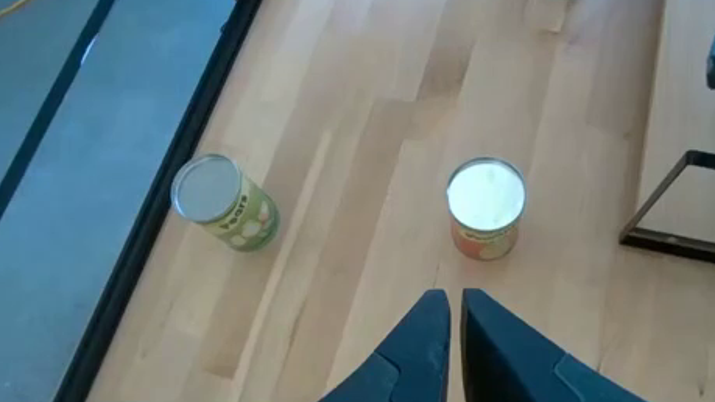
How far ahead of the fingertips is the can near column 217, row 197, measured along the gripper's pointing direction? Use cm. 34.3 centimetres
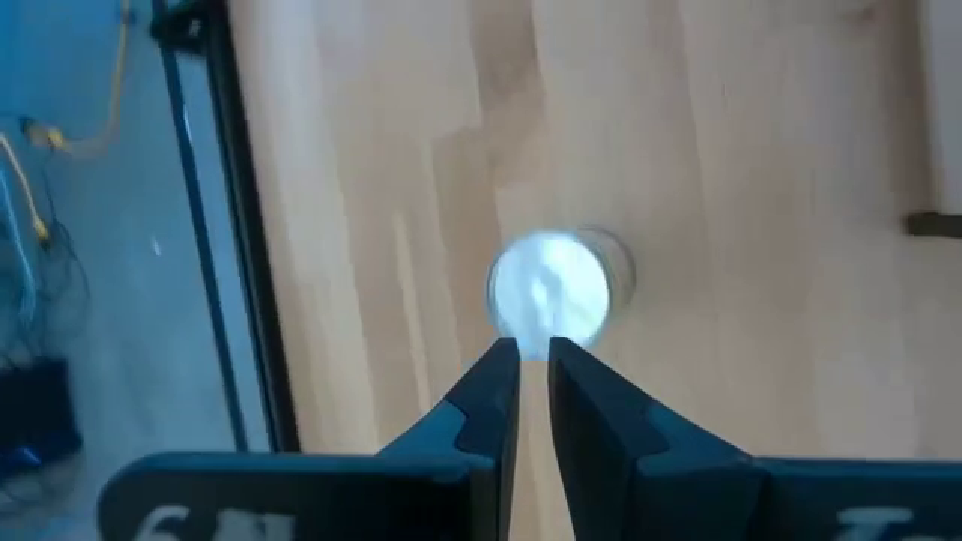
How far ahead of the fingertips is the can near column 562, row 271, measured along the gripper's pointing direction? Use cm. 13.7 centimetres
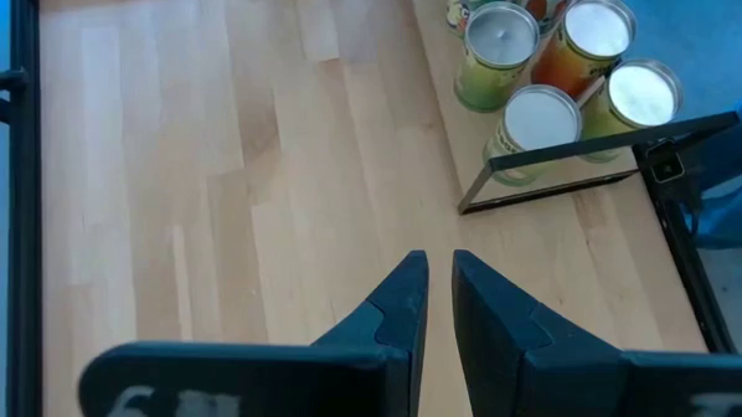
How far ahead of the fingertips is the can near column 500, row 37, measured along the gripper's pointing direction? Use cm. 30.5 centimetres
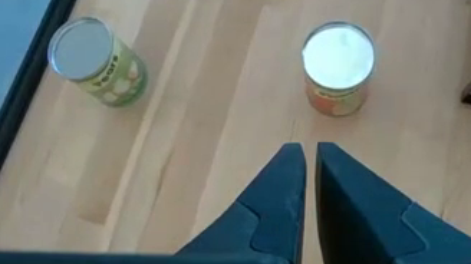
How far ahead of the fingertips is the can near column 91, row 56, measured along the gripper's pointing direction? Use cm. 34.4 centimetres
